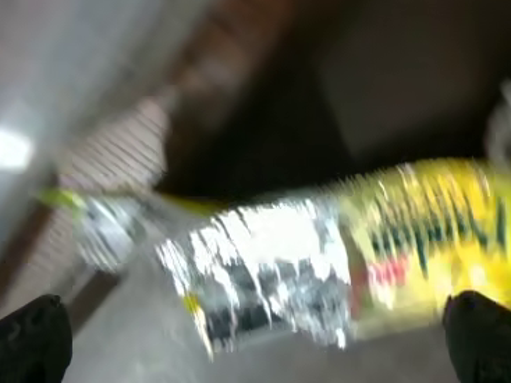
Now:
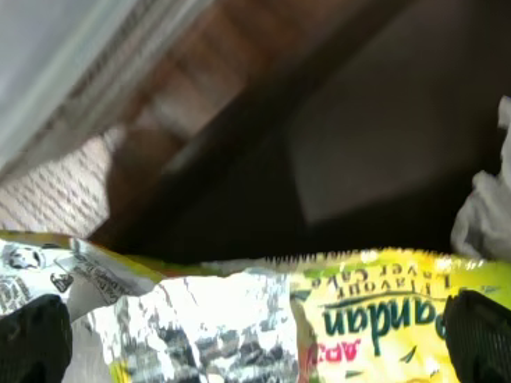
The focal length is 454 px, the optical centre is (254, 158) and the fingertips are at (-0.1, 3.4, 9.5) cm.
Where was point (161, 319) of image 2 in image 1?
[224, 252]
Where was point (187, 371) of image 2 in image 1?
[251, 301]
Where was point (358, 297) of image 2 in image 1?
[403, 222]
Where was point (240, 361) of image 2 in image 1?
[298, 290]
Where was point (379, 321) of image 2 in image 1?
[424, 242]
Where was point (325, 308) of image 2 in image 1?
[372, 234]
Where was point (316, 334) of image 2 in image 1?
[366, 258]
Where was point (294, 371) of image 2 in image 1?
[348, 295]
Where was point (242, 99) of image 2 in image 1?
[280, 45]
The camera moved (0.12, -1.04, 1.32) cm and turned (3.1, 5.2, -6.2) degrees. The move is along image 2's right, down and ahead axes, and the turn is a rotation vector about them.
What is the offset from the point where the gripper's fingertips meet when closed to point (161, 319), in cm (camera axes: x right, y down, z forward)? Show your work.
In image 1: (224, 252)
Lens distortion: small
With the camera's turn undone = (224, 252) rotated by (-3.1, -5.2, 6.2) degrees = (170, 273)
Shift in y = 273 - 319 = -46 px
Pixels from centre = 273 - 158 = 115 px
Depth = (focal length · move down - pixels from centre · move ahead) / shift = (454 · (-1.04) - 115 · 1.32) / (-46) = (-472.16 - 151.8) / (-46) = -623.96 / (-46) = 13.6 cm
Right of the camera = (x - centre x) · depth / focal length = (161 - 254) · 13.6 / 454 = -2.8 cm
Down from the camera = (y - centre y) · depth / focal length = (319 - 158) · 13.6 / 454 = 4.8 cm
Offset = (right, down, depth) - fingertips = (-2.8, 4.8, 13.6) - (-0.1, 3.4, 9.5) = (-2.7, 1.4, 4.1) cm
Between the fingers? no
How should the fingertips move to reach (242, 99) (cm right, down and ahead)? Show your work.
In image 1: (280, 45)
Lens distortion: small
With the camera's turn undone = (280, 45) rotated by (-3.1, -5.2, 6.2) degrees = (249, 72)
Shift in y = 72 - 99 = -27 px
Pixels from centre = 72 - 158 = -86 px
Depth = (focal length · move down - pixels from centre · move ahead) / shift = (454 · (-1.04) - (-86) · 1.32) / (-27) = (-472.16 - (-113.52)) / (-27) = -358.64 / (-27) = 13.3 cm
Right of the camera = (x - centre x) · depth / focal length = (242 - 254) · 13.3 / 454 = -0.4 cm
Down from the camera = (y - centre y) · depth / focal length = (99 - 158) · 13.3 / 454 = -1.7 cm
Offset = (right, down, depth) - fingertips = (-0.4, -1.7, 13.3) - (-0.1, 3.4, 9.5) = (-0.3, -5.1, 3.8) cm
Between the fingers? no
